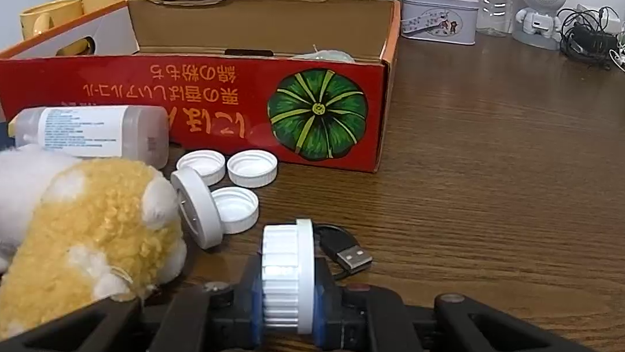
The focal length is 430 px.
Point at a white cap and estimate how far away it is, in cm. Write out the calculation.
Location: (286, 272)
Edge pixels: (261, 277), (313, 276)
Apparent size = sqrt((313 - 261)**2 + (277 - 276)**2) = 52 px
Actual size ~ 1.4 cm
Depth = focal length * actual size / apparent size = 430 * 1.4 / 52 = 11.6 cm
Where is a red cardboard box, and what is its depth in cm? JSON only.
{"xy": [216, 62], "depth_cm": 24.9}
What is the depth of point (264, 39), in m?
0.47
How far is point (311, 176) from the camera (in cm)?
26.3
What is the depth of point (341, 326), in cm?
8.9
